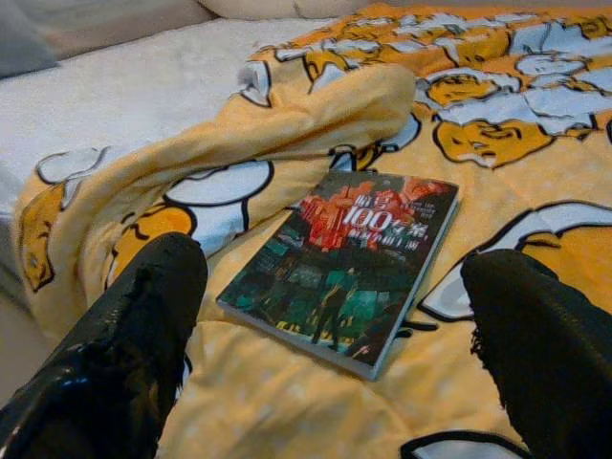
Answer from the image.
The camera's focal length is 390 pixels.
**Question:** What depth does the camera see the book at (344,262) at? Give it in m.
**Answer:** roughly 0.311 metres

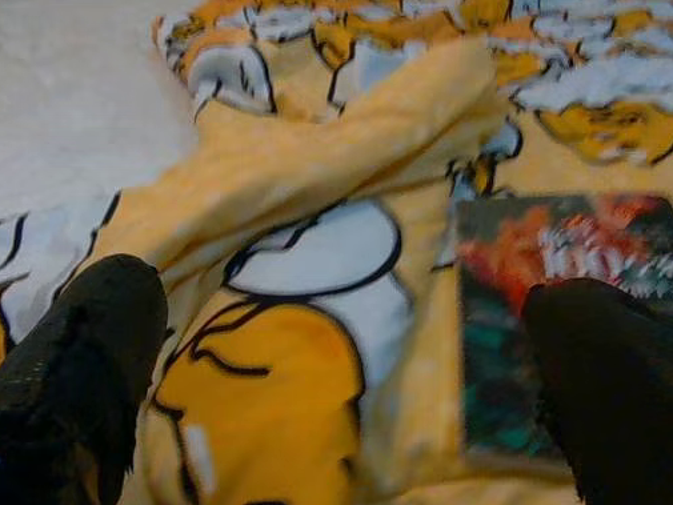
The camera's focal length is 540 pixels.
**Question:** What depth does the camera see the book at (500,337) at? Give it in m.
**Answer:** roughly 0.297 metres

